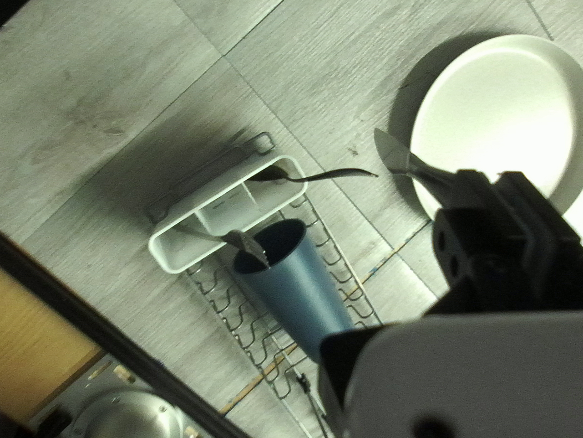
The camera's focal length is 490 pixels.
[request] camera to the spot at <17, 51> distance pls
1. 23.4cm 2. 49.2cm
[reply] 2
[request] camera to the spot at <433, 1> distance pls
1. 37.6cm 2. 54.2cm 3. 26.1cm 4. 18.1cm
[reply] 2
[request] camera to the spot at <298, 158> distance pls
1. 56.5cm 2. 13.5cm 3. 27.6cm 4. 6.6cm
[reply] 1
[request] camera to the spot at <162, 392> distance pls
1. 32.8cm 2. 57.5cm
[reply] 2
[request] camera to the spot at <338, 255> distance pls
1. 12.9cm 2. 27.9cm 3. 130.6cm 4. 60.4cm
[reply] 4
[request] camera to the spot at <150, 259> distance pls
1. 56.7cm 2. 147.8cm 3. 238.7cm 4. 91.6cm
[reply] 1
